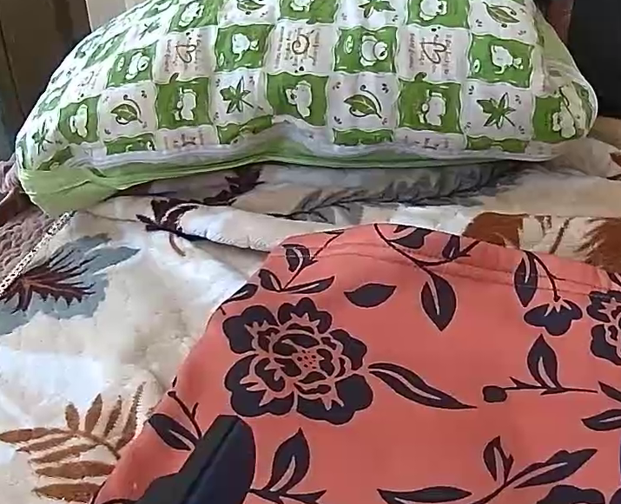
(1) The point at x=199, y=314 vs the point at x=485, y=452: how much deeper into the scene is the first? Reply in plain English.
Solution: It's 14.5 centimeters farther away.
(2) The point at x=35, y=91 vs the point at x=28, y=472: how much deeper into the scene is the first? Reply in plain English.
Solution: It's 63.7 centimeters farther away.
(3) The point at x=436, y=186 vs the point at x=363, y=484: how much deeper into the scene is the first? Reply in plain English.
Solution: It's 23.1 centimeters farther away.
(4) camera to the point at x=605, y=76 distance pls
Reply in plain English.
Solution: The camera is 40.2 centimeters from the point at x=605, y=76.
(5) Q: distance between the point at x=436, y=186 and the point at x=363, y=484? Reply in plain English.
Solution: Approximately 28.1 centimeters.
(6) Distance of the point at x=485, y=452 relative to the point at x=35, y=91? Reply in plain English.
Solution: They're about 98.8 centimeters apart.
